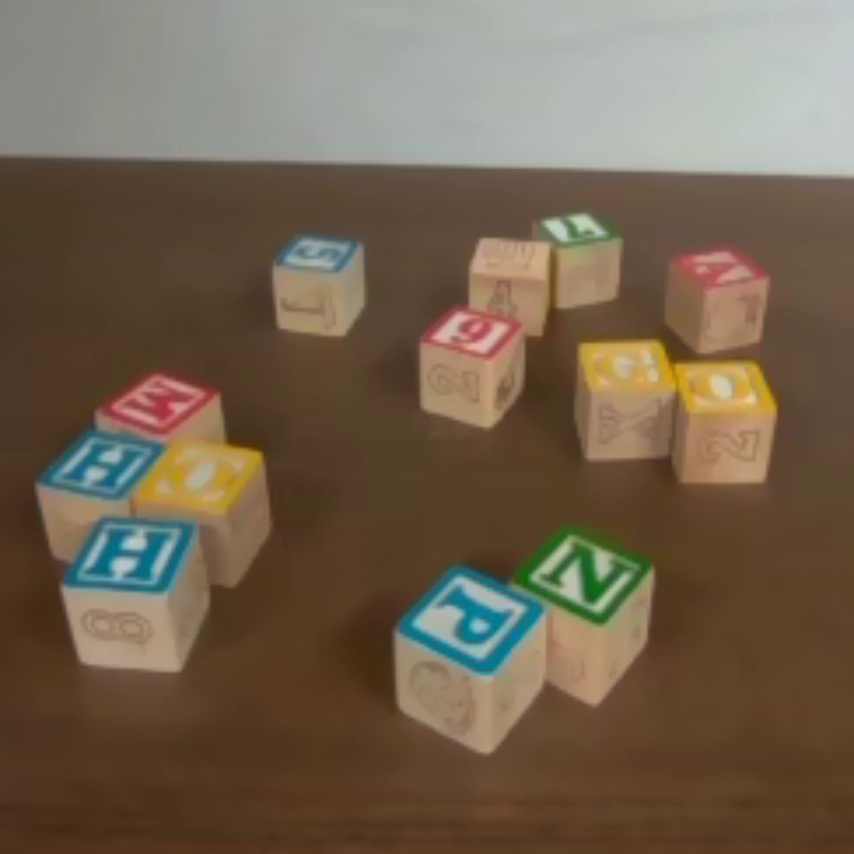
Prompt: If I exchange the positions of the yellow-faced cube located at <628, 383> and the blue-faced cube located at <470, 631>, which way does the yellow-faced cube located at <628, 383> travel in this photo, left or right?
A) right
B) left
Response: B)

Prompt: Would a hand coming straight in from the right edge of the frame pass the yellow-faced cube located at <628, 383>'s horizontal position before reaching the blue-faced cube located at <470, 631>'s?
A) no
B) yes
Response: B)

